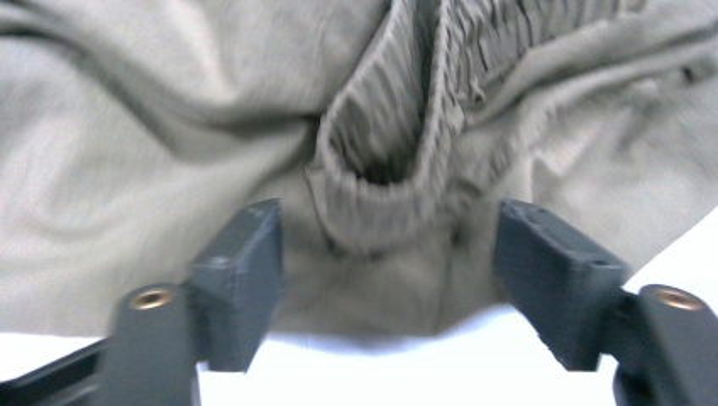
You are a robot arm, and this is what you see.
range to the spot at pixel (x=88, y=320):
4.2in.
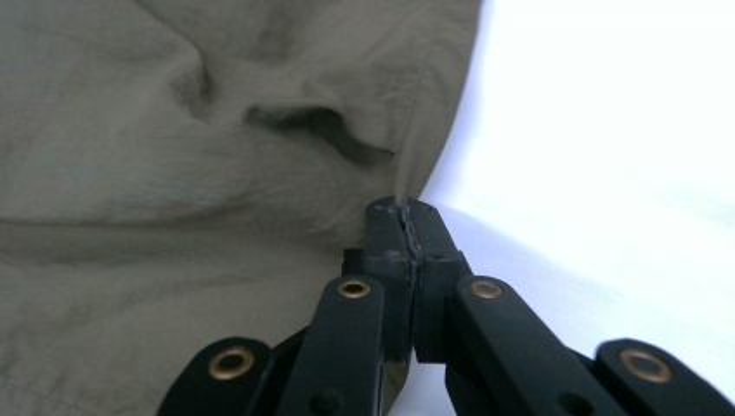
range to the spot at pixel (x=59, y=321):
4.8in.
